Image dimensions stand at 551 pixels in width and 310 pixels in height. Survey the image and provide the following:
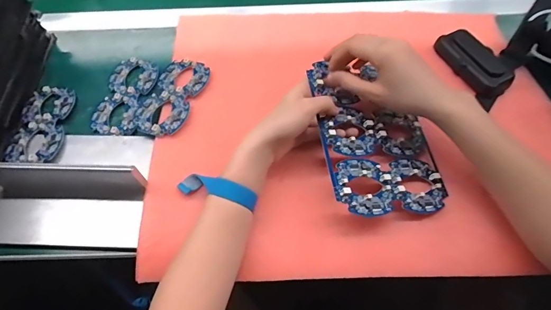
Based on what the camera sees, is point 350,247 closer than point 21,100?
Yes

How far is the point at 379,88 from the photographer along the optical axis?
1.282ft

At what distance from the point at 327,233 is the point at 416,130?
168 millimetres

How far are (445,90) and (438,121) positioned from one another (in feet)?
0.11

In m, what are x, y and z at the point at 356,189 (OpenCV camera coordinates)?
(0.094, 0.040, 0.420)

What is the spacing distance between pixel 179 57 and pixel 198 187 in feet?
0.70

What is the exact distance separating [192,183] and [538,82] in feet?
1.50

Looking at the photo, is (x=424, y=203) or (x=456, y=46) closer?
(x=424, y=203)

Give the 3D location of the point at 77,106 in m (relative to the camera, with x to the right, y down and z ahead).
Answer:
(-0.270, -0.066, 0.495)

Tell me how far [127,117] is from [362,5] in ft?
1.25

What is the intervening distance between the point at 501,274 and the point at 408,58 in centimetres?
24.2

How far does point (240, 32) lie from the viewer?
0.52 m

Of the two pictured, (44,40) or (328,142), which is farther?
(44,40)

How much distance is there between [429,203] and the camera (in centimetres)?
39.1

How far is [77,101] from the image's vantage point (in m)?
0.50

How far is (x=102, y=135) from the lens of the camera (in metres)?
0.47

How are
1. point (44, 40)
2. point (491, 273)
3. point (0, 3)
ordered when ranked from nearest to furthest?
point (491, 273)
point (0, 3)
point (44, 40)

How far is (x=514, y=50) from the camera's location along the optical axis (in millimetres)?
485

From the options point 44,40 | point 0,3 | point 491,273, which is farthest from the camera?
point 44,40

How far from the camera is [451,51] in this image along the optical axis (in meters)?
0.48

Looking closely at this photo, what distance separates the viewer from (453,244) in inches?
14.99

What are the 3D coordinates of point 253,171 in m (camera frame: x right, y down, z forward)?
(-0.024, 0.017, 0.390)

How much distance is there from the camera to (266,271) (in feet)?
1.25
